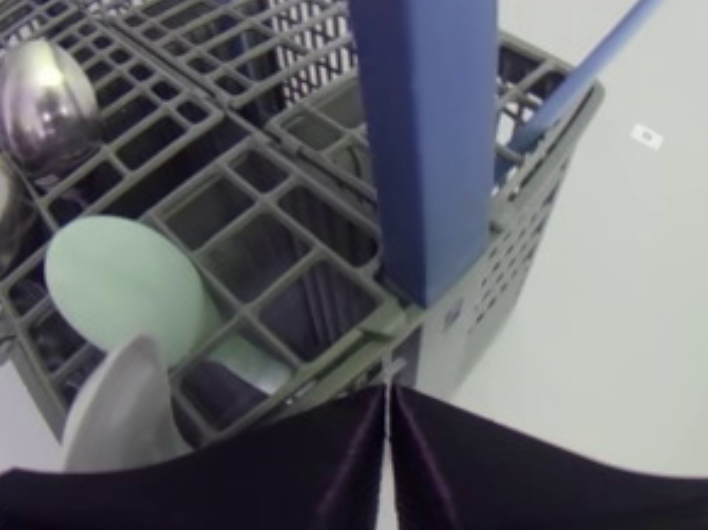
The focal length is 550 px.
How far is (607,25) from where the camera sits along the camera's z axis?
0.348 metres

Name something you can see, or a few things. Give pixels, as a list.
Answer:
- pale green spoon (127,280)

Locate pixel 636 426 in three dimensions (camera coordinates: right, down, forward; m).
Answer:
(0.112, 0.066, 0.195)

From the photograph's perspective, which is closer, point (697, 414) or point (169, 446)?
point (169, 446)

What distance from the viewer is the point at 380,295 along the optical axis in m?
0.113

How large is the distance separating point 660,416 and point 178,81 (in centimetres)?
21.5

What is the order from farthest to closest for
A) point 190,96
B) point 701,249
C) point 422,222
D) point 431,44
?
point 701,249, point 190,96, point 422,222, point 431,44

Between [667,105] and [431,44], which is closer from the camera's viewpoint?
[431,44]

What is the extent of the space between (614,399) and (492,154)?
148 mm

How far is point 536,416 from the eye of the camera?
0.662 feet

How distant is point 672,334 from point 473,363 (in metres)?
0.097

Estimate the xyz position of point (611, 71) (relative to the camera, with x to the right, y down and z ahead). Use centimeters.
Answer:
(16.6, -12.6, 31.7)

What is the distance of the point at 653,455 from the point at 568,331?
0.065 metres

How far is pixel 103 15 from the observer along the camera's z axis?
0.169m

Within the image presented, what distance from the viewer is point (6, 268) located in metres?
0.112

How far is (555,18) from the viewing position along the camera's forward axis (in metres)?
0.353

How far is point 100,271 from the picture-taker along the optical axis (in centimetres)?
10.2

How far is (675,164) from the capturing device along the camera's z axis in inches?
10.61
